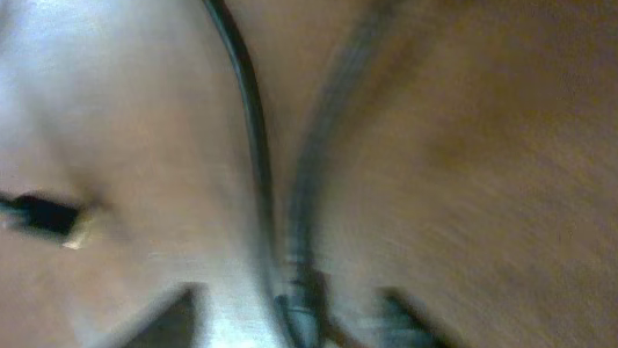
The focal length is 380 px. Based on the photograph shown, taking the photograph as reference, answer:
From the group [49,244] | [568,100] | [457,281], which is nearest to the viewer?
[568,100]

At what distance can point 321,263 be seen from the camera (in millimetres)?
143

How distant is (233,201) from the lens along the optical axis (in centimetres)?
14.4

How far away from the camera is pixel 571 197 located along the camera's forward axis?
12.0 cm

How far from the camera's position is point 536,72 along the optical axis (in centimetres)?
11.3

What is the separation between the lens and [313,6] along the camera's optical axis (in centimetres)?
12.0

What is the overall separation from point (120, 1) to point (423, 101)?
11.2 cm

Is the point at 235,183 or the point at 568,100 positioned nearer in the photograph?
the point at 568,100

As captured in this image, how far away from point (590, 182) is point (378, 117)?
6.8 cm

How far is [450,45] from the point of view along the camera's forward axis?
115 millimetres

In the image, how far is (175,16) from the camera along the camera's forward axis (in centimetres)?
12.9

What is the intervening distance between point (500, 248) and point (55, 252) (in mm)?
186

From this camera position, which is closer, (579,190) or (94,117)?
(579,190)

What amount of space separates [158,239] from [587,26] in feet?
0.541

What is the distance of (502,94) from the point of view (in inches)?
4.58

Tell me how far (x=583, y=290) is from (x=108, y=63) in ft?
0.611

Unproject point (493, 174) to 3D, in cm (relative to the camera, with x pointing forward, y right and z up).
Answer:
(12.3, 6.0, 0.0)

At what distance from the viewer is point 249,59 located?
128 mm

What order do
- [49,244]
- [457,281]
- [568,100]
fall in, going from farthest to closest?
[49,244]
[457,281]
[568,100]

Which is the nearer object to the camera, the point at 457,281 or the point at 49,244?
the point at 457,281

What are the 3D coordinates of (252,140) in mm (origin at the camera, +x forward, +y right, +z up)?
(134, -20, 12)

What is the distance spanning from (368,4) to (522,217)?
0.279 feet

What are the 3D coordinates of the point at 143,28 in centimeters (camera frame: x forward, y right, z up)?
(13.3, -6.0, 5.2)
